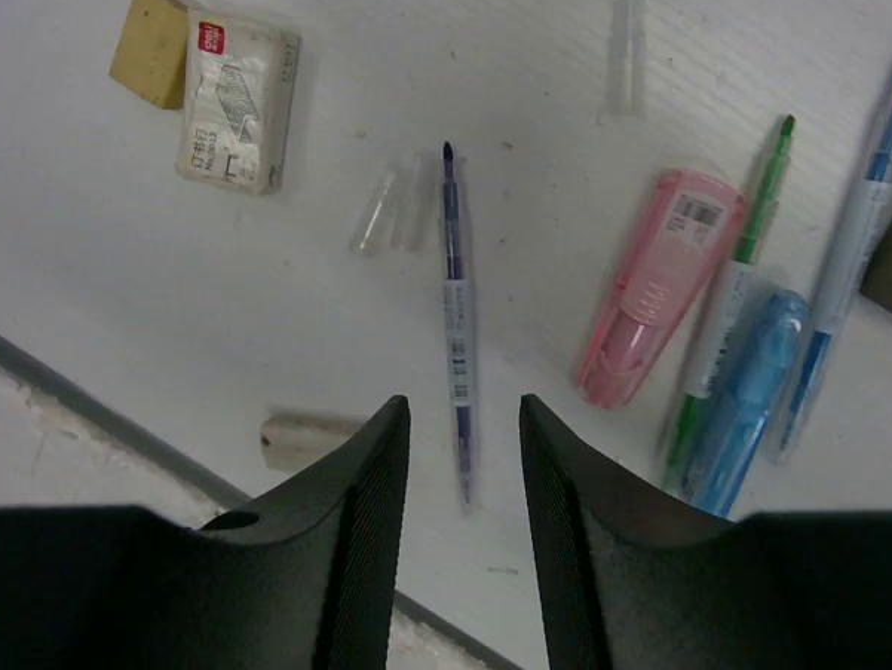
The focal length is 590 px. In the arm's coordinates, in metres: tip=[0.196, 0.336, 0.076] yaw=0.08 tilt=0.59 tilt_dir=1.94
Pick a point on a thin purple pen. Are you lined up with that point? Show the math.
Thin purple pen: at (456, 314)
Where the gripper would land: (501, 317)
Error right in the image ~ -0.016 m
Error up in the image ~ 0.000 m
Image right, in the arm's axes = (cos(yaw), sin(yaw)) = (cos(0.08), sin(0.08)) = (0.997, 0.080)
Image up, in the arm's axes = (-sin(yaw), cos(yaw)) = (-0.080, 0.997)
Move = error right * image right + error up * image up = -0.016 * (0.997, 0.080) + 0.000 * (-0.080, 0.997) = (-0.016, -0.001) m
Goal = tip + move = (0.196, 0.336) + (-0.016, -0.001) = (0.180, 0.335) m
Length of the move = sqrt((-0.016)**2 + (-0.001)**2) = 0.016 m
Lined up (within 0.02 m)? 0.016 < 0.02, so yes
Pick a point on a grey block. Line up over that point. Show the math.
Grey block: at (303, 433)
Where the gripper would land: (501, 317)
Error right in the image ~ -0.077 m
Error up in the image ~ -0.050 m
Image right, in the arm's axes = (cos(yaw), sin(yaw)) = (cos(0.08), sin(0.08)) = (0.997, 0.080)
Image up, in the arm's axes = (-sin(yaw), cos(yaw)) = (-0.080, 0.997)
Move = error right * image right + error up * image up = -0.077 * (0.997, 0.080) + (-0.050) * (-0.080, 0.997) = (-0.073, -0.056) m
Goal = tip + move = (0.196, 0.336) + (-0.073, -0.056) = (0.123, 0.280) m
Length of the move = sqrt((-0.073)**2 + (-0.056)**2) = 0.092 m
Already lined up (within 0.02 m)? 0.092 >= 0.02, so no
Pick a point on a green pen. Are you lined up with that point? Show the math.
Green pen: at (733, 284)
Where the gripper would land: (501, 317)
Error right in the image ~ 0.076 m
Error up in the image ~ 0.017 m
Image right, in the arm's axes = (cos(yaw), sin(yaw)) = (cos(0.08), sin(0.08)) = (0.997, 0.080)
Image up, in the arm's axes = (-sin(yaw), cos(yaw)) = (-0.080, 0.997)
Move = error right * image right + error up * image up = 0.076 * (0.997, 0.080) + 0.017 * (-0.080, 0.997) = (0.074, 0.023) m
Goal = tip + move = (0.196, 0.336) + (0.074, 0.023) = (0.270, 0.359) m
Length of the move = sqrt(0.074**2 + 0.023**2) = 0.077 m
Lined up (within 0.02 m)? 0.077 >= 0.02, so no
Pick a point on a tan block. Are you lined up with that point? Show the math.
Tan block: at (147, 46)
Where the gripper would land: (501, 317)
Error right in the image ~ -0.115 m
Error up in the image ~ 0.090 m
Image right, in the arm's axes = (cos(yaw), sin(yaw)) = (cos(0.08), sin(0.08)) = (0.997, 0.080)
Image up, in the arm's axes = (-sin(yaw), cos(yaw)) = (-0.080, 0.997)
Move = error right * image right + error up * image up = -0.115 * (0.997, 0.080) + 0.090 * (-0.080, 0.997) = (-0.122, 0.081) m
Goal = tip + move = (0.196, 0.336) + (-0.122, 0.081) = (0.074, 0.417) m
Length of the move = sqrt((-0.122)**2 + 0.081**2) = 0.146 m
Lined up (within 0.02 m)? 0.146 >= 0.02, so no
